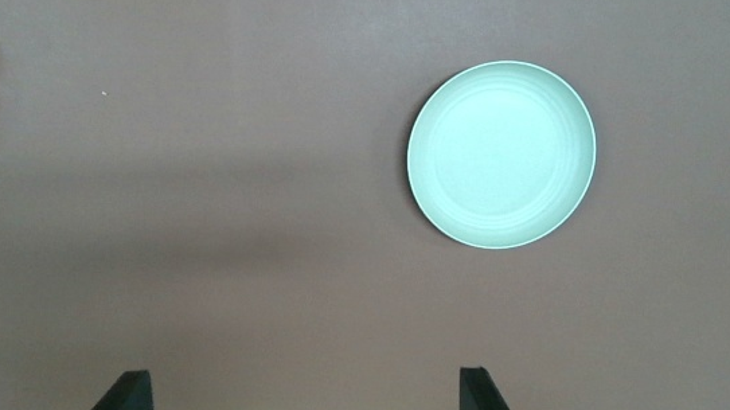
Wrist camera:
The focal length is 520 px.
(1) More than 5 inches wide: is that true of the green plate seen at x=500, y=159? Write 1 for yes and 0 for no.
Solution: 1
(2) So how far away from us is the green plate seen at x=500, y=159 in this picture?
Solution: roughly 631 millimeters
